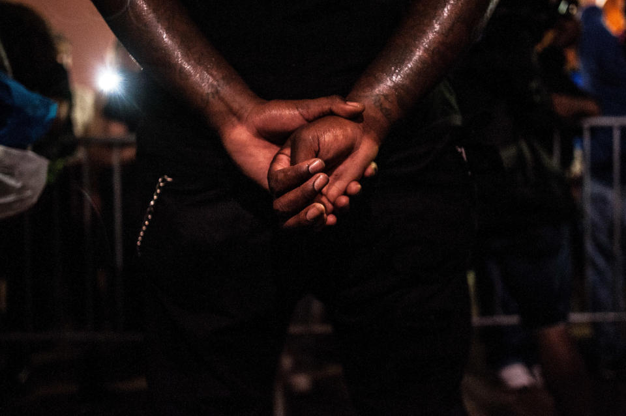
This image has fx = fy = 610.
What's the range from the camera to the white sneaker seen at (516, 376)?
About 166.5 centimeters.
